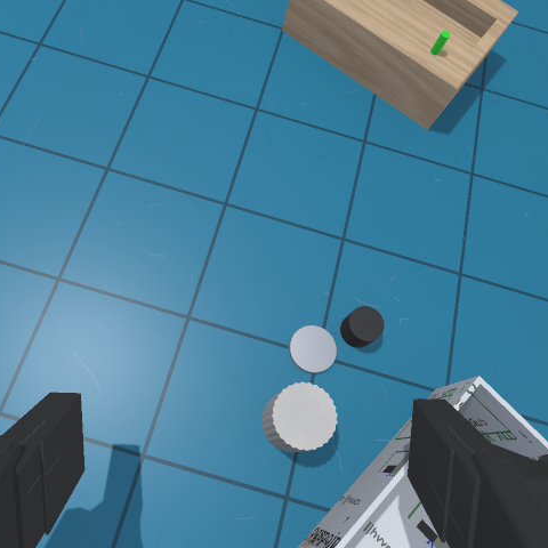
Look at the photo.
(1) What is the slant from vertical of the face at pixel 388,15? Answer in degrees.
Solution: ~90 degrees
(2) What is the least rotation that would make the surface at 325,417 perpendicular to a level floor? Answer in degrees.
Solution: ~90 degrees
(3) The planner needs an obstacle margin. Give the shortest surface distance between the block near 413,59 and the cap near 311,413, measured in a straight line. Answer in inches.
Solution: ~5.9 in
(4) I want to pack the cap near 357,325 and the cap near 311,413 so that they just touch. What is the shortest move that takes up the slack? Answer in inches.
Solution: ~1.1 in
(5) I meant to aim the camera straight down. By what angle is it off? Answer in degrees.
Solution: ~23 degrees
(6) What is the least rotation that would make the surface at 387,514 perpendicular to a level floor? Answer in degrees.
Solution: ~90 degrees
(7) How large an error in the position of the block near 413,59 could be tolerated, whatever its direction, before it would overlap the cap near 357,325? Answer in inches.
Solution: ~4.3 in
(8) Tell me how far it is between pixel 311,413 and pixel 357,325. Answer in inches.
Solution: ~1.7 in
